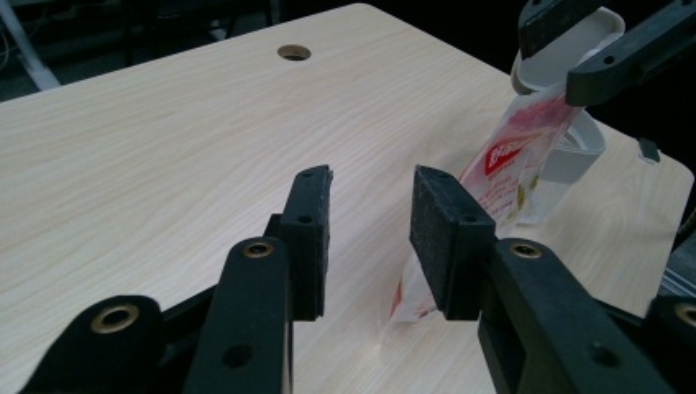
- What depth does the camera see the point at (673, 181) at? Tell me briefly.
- Roughly 17.6 in.
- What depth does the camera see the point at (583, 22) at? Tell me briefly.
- Roughly 11.5 in.
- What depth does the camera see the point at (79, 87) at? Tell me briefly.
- Roughly 15.9 in.
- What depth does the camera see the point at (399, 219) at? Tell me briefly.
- Roughly 13.5 in.
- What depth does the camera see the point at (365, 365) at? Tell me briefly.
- Roughly 9.9 in.
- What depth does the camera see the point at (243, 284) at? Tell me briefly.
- Roughly 2.6 in.
